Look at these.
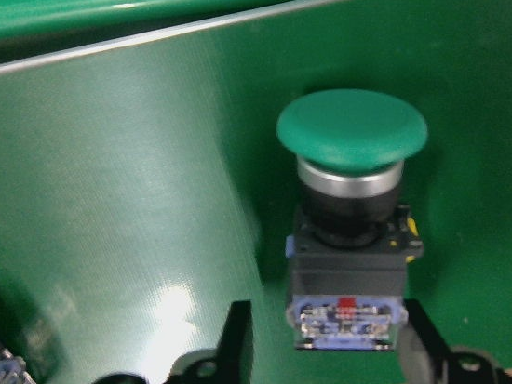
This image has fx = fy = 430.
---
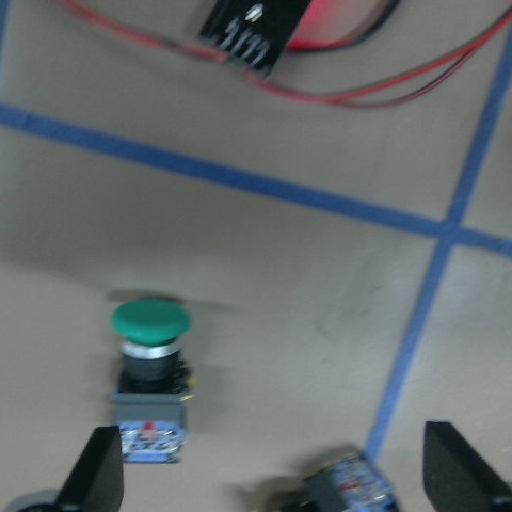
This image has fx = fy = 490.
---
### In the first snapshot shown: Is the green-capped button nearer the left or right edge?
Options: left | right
right

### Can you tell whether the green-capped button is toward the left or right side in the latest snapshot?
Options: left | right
left

